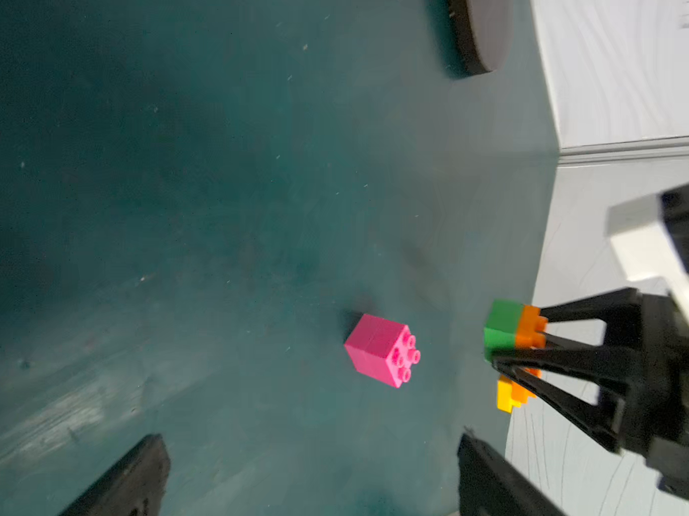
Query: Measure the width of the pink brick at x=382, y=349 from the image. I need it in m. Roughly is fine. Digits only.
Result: 0.05
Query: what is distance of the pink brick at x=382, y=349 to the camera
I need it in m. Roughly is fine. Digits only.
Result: 0.23
